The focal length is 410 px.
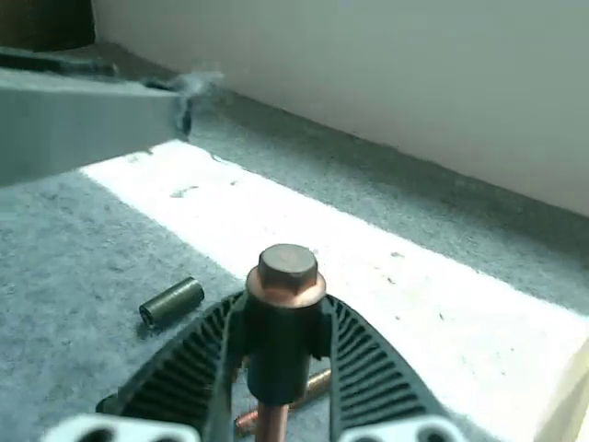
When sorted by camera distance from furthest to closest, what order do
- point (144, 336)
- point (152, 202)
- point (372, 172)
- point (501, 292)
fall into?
point (372, 172) > point (152, 202) > point (501, 292) > point (144, 336)

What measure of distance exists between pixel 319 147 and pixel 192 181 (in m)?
0.151

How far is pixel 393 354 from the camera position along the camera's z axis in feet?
0.313

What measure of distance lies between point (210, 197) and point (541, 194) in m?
0.322

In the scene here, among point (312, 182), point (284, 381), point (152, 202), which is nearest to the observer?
point (284, 381)

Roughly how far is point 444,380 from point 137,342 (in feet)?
0.573

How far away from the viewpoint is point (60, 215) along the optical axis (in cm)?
31.4

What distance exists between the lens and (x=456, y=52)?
39.7 cm

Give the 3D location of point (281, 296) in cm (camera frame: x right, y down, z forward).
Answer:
(-0.6, 1.9, 10.7)

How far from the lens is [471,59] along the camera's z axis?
1.289ft

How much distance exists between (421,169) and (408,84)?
9.0cm

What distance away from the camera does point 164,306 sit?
23.9cm

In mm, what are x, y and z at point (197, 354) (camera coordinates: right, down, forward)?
(-25, 30, 95)

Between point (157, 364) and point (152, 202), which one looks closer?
point (157, 364)

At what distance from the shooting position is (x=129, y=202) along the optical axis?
1.105 feet

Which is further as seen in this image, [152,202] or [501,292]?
[152,202]

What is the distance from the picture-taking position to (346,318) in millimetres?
113

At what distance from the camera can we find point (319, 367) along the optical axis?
233 mm

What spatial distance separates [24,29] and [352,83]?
1.589 feet

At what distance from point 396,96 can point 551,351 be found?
291 mm

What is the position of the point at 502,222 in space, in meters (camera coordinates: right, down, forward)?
(0.178, 0.001, 0.377)

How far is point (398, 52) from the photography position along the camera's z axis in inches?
16.77

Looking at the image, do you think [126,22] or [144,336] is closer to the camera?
[144,336]
